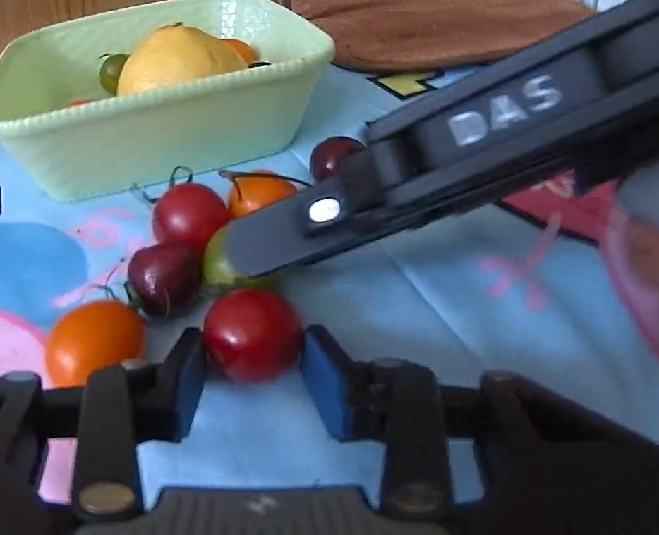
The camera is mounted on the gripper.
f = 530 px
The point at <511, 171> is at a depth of 3.8 inches.
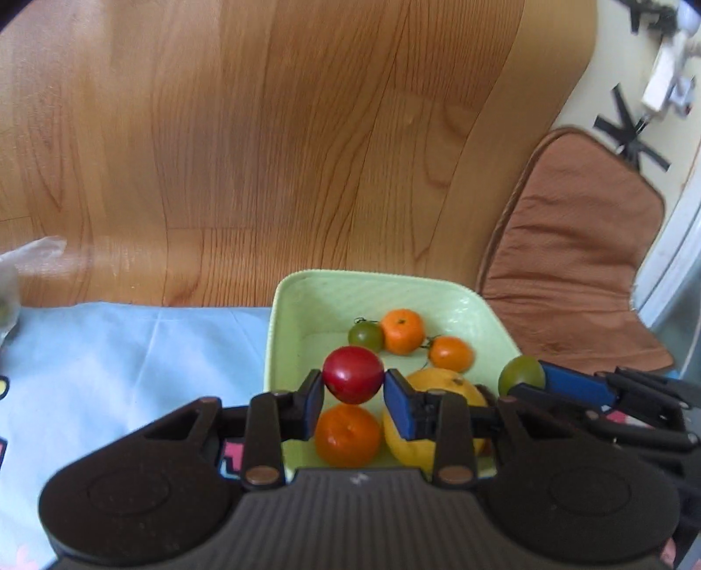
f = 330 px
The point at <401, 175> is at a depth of 10.9 inches.
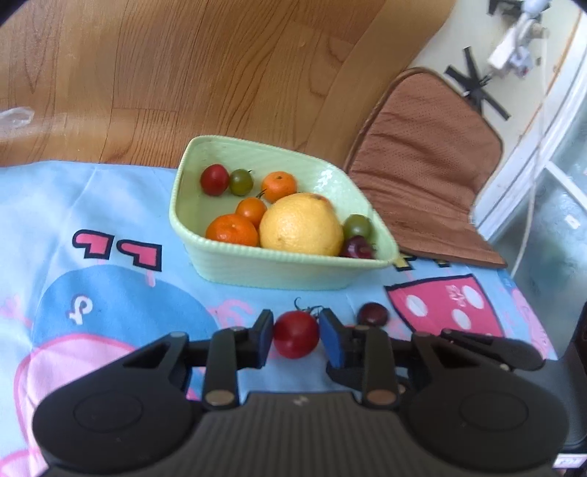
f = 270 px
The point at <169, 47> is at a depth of 8.1 inches.
